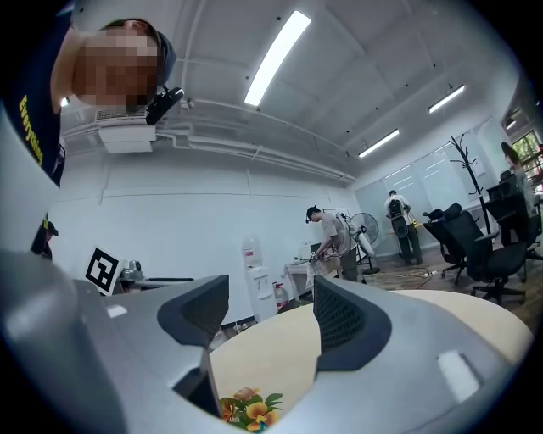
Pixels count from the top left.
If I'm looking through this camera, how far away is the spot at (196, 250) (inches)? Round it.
Approx. 67 in.
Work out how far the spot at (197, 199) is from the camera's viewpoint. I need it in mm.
Approx. 1923 mm.
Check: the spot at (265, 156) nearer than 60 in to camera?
No.
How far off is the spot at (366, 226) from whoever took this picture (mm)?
Approx. 2683 mm.
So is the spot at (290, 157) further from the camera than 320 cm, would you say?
No.
